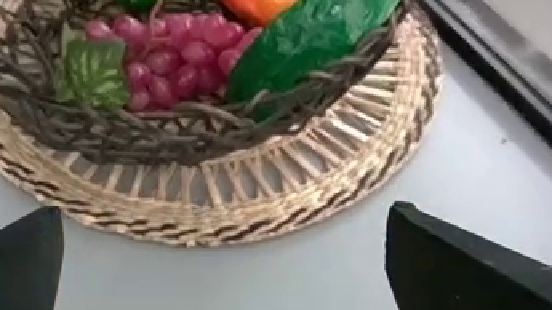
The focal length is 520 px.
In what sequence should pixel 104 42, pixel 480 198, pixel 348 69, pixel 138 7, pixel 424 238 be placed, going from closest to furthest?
pixel 424 238, pixel 348 69, pixel 104 42, pixel 480 198, pixel 138 7

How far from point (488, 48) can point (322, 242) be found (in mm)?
211

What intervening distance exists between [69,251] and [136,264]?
0.135 ft

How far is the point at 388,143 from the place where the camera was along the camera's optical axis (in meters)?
0.365

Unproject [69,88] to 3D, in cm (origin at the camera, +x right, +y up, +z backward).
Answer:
(-13.5, 4.4, -32.5)

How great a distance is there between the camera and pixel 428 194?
1.150 feet

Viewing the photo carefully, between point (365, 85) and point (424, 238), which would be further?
point (365, 85)

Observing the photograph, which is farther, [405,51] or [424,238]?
[405,51]

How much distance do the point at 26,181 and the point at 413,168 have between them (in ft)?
0.823

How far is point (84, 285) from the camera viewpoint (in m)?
0.283

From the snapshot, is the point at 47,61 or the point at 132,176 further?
the point at 47,61

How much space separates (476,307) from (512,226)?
28.3 centimetres

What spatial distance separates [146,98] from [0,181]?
109 mm

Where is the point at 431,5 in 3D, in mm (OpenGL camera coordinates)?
(123, 121, -446)

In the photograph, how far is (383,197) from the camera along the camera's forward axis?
345 mm

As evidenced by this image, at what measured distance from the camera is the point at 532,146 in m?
0.385

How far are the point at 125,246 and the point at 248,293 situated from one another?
0.252ft

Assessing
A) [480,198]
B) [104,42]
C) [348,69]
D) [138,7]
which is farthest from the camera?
[138,7]

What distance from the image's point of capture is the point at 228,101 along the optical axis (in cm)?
32.0

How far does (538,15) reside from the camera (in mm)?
1827

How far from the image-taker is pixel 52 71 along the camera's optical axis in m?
0.356

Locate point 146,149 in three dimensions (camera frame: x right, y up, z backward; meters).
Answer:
(-0.074, 0.003, -0.289)

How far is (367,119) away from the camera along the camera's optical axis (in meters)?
0.378
